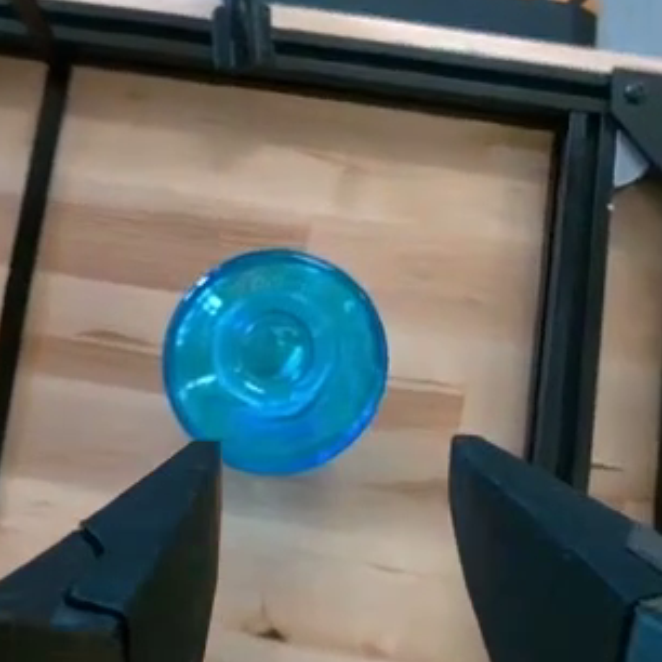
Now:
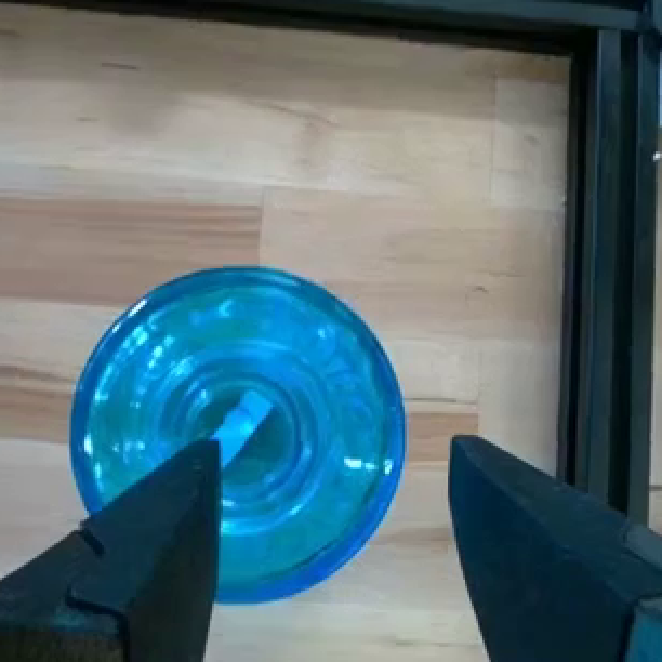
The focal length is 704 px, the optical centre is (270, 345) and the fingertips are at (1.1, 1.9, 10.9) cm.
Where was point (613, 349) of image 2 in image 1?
[567, 351]
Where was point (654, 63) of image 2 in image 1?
[612, 139]
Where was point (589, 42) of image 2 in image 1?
[564, 121]
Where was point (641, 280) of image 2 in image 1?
[593, 299]
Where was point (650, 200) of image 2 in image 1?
[602, 239]
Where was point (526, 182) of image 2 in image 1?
[510, 222]
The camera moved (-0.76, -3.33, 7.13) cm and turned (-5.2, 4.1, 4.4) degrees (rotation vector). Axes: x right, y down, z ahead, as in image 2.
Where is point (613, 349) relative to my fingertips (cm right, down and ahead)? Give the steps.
In image 1: (567, 351)
Lens distortion: small
Without the rotation = (567, 351) rotated by (5.2, -4.1, -4.4) degrees = (508, 267)
Shift in x = 508 - 613 = -105 px
Pixels from centre = 508 - 270 = 238 px
Depth = (focal length * move right - pixels from centre * move ahead) / shift = (704 * (-0.76) - 238 * 7.13) / (-105) = (-535.04 - 1696.94) / (-105) = -2231.98 / (-105) = 21.3 cm
Right of the camera = (x - centre x) * depth / focal length = (613 - 270) * 21.3 / 704 = 10.4 cm
Down from the camera = (y - centre y) * depth / focal length = (349 - 345) * 21.3 / 704 = 0.1 cm
From the fingertips = (right, down, depth) - fingertips = (10.4, 0.1, 21.3) - (1.1, 1.9, 10.9) = (9.3, -1.8, 10.4) cm
Between the fingers? no
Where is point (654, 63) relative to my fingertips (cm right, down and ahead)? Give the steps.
In image 1: (612, 139)
Lens distortion: small
Without the rotation = (612, 139) rotated by (5.2, -4.1, -4.4) degrees = (543, 51)
Shift in x = 543 - 654 = -111 px
Pixels from centre = 543 - 270 = 273 px
Depth = (focal length * move right - pixels from centre * move ahead) / shift = (704 * (-0.76) - 273 * 7.13) / (-111) = (-535.04 - 1946.49) / (-111) = -2481.53 / (-111) = 22.4 cm
Right of the camera: about 12.4 cm
Down from the camera: about -9.0 cm
From the fingertips = (right, down, depth) - fingertips = (12.4, -9.0, 22.4) - (1.1, 1.9, 10.9) = (11.3, -10.9, 11.5) cm
Between the fingers? no
